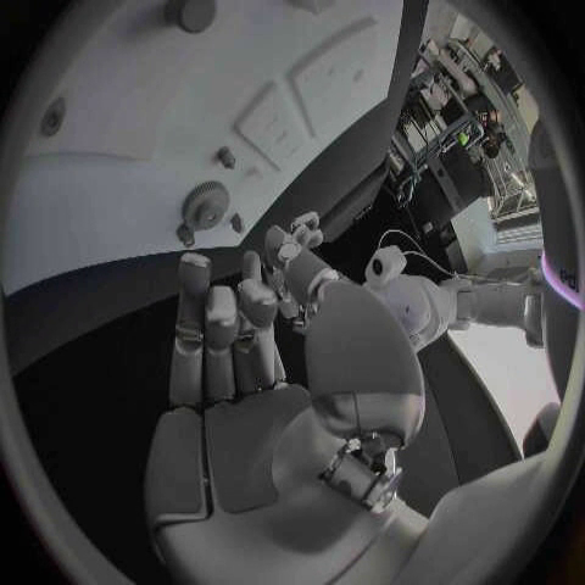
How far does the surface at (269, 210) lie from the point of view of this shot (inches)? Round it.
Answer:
13 in
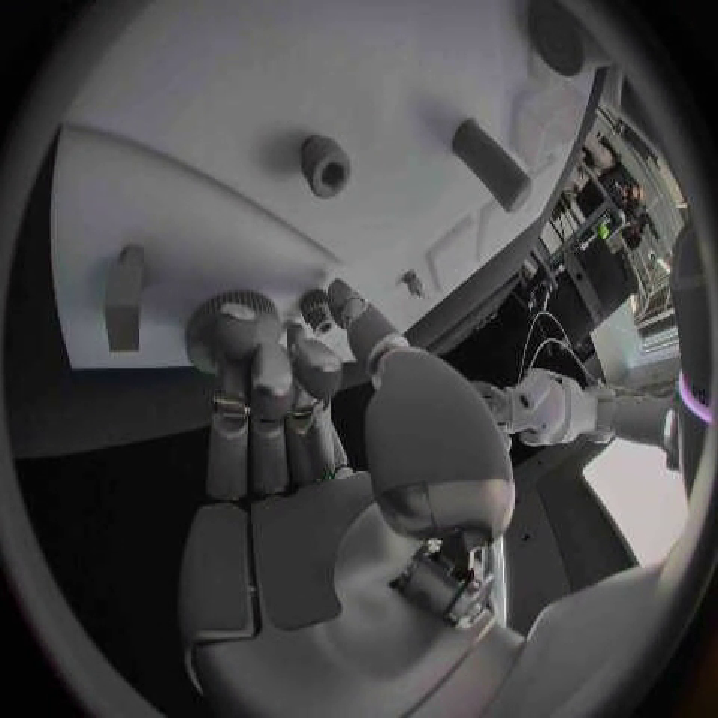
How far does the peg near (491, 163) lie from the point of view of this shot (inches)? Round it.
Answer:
2 in
